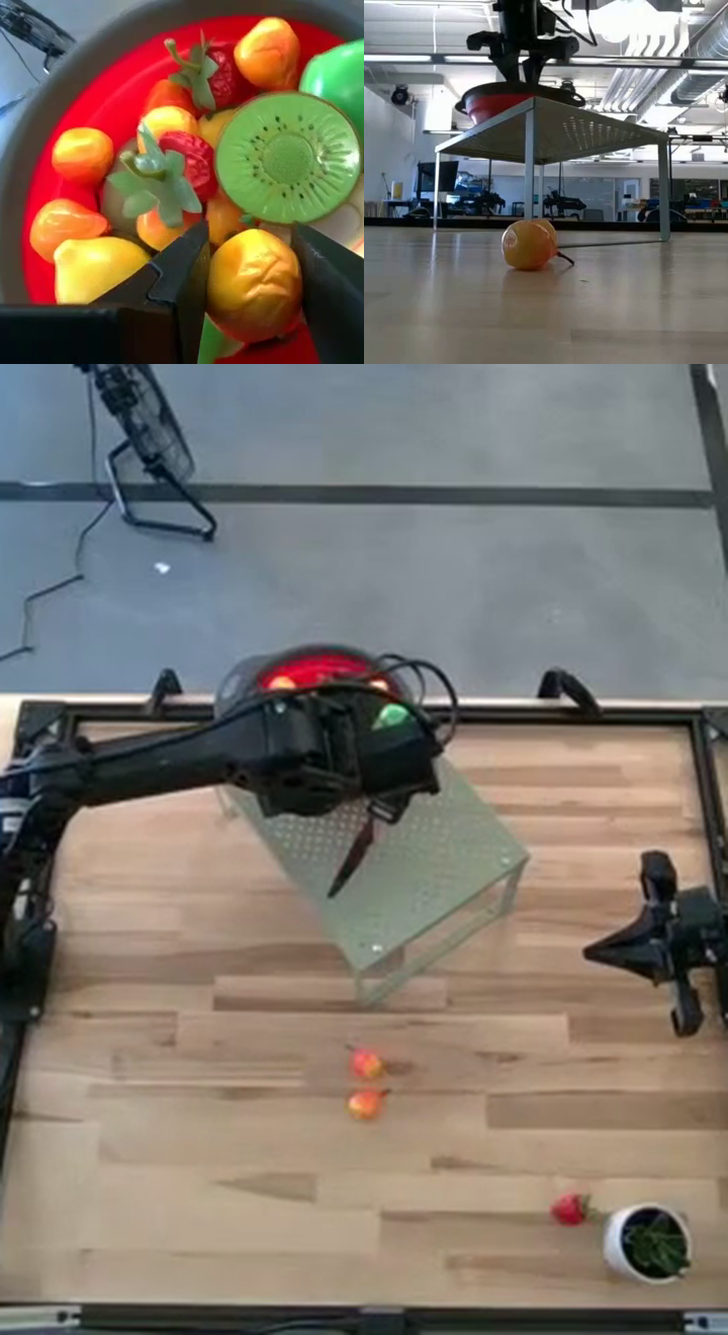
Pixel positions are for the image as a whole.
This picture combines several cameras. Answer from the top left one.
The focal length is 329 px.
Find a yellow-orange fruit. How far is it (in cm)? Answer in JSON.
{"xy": [254, 283], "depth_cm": 8.4}
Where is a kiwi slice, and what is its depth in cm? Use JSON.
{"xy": [290, 153], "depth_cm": 11.4}
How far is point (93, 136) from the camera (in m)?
0.166
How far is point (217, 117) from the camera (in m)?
0.154
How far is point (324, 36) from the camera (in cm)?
14.0
